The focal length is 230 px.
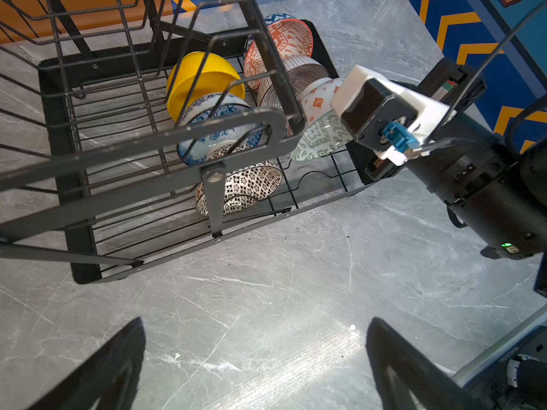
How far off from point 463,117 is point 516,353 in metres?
0.42

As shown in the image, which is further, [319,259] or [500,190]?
[319,259]

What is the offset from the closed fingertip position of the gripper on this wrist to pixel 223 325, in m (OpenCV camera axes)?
(-0.063, 0.106, 0.221)

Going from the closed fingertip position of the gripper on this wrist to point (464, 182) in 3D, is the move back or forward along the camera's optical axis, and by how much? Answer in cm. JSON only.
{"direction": "forward", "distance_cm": 10.0}

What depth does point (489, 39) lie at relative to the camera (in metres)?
0.53

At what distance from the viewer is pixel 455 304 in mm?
402

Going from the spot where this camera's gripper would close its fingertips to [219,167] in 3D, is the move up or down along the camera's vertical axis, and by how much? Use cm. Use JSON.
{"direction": "up", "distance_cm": 6.6}

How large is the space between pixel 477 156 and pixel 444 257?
11.47 inches

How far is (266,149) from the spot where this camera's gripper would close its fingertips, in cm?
7.8

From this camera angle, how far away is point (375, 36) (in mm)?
514

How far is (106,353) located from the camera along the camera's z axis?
0.225 feet

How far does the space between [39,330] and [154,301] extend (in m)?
0.14

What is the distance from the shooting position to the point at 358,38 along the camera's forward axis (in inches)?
19.77

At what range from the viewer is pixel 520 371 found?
381 mm

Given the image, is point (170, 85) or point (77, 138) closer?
point (170, 85)

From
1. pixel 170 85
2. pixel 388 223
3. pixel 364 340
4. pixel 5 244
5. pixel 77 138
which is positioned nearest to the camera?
pixel 5 244

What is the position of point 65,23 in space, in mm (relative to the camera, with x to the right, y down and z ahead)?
(-240, -196, 244)

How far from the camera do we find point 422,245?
1.361 ft

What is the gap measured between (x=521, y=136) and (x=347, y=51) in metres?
0.42

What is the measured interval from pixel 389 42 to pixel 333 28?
0.13 meters

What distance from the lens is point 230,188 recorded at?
32.8 cm

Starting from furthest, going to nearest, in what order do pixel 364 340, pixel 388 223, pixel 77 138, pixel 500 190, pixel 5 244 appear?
pixel 388 223, pixel 364 340, pixel 77 138, pixel 500 190, pixel 5 244

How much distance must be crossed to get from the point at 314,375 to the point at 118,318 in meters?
0.27

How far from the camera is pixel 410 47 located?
52.9cm

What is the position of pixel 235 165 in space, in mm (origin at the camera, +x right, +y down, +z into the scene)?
(-20, -19, 118)

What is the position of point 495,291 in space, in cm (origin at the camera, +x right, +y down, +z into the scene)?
(37.9, 13.8, 42.6)

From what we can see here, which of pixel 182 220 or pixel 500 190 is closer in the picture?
pixel 500 190
